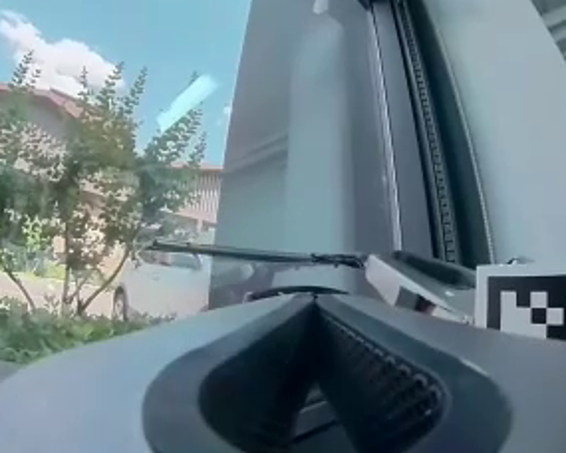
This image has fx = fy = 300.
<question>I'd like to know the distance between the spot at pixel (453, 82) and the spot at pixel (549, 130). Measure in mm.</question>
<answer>209 millimetres</answer>
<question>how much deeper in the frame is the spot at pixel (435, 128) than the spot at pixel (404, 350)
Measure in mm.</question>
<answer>402 millimetres</answer>
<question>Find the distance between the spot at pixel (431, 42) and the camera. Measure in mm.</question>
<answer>522 millimetres</answer>
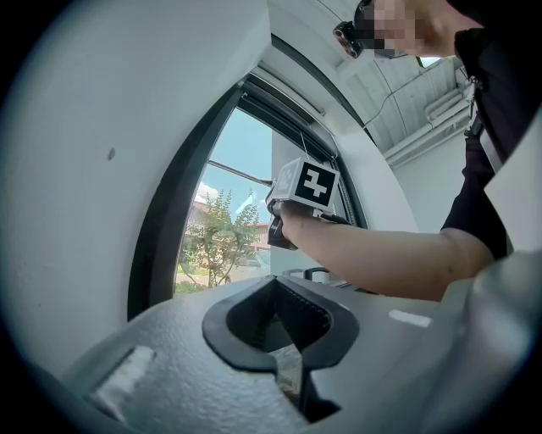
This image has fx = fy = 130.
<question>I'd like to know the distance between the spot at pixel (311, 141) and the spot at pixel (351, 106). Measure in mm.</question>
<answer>1090 millimetres</answer>
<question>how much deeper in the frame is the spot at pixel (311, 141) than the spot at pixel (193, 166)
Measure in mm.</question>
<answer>443 millimetres</answer>
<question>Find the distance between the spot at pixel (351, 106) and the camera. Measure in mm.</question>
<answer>1021 millimetres</answer>
